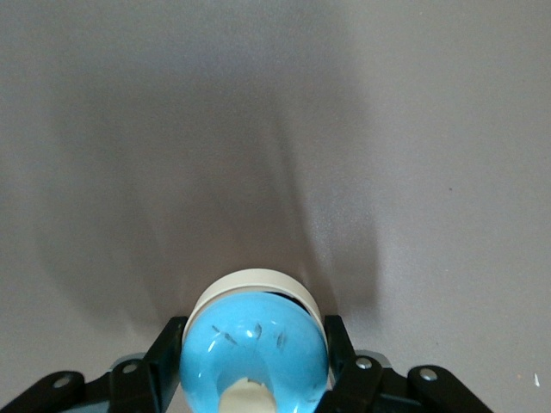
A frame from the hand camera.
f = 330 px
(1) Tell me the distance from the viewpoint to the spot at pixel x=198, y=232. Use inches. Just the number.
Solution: 5.6
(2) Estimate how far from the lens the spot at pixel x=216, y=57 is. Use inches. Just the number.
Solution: 5.2
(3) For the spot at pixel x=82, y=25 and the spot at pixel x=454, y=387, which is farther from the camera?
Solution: spot at pixel x=82, y=25
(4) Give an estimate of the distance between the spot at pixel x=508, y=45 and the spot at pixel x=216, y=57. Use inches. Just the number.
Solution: 4.6
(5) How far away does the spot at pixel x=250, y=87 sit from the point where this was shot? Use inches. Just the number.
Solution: 5.3
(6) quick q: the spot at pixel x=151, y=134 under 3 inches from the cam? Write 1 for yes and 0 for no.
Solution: 0
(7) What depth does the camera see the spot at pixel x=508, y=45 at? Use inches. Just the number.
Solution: 5.2
